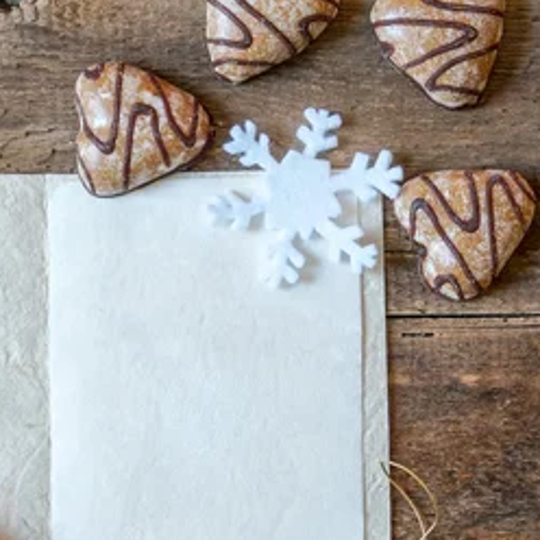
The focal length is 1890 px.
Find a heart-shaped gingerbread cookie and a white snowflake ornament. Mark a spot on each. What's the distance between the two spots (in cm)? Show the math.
Heart-shaped gingerbread cookie: at (262, 7), depth: about 68.2 cm
White snowflake ornament: at (303, 197), depth: about 69.8 cm
Offset in the image plane: about 6.9 cm
Depth offset = 69.8 - 68.2 = 1.6 cm
Total distance = sqrt(offset in the image plane^2 + depth offset^2) = sqrt(6.9^2 + 1.6^2) = 7.1 cm
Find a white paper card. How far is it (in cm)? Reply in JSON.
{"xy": [201, 414], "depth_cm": 70.0}
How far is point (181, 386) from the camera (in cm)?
69.9
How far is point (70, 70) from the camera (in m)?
0.697
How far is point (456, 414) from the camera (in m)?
0.704
